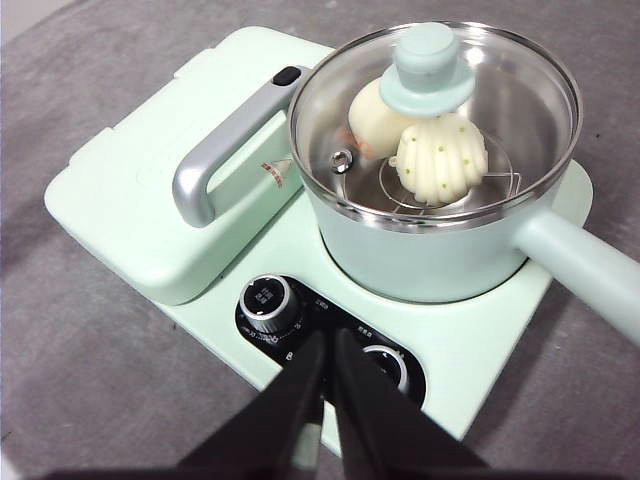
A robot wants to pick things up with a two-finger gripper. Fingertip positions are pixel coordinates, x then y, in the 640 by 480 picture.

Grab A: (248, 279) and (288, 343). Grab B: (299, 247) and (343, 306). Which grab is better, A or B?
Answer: A

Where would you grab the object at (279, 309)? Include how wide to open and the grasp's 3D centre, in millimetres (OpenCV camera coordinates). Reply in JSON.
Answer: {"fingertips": [[268, 267], [272, 354]], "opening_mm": 62, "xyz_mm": [-37, 46, 293]}

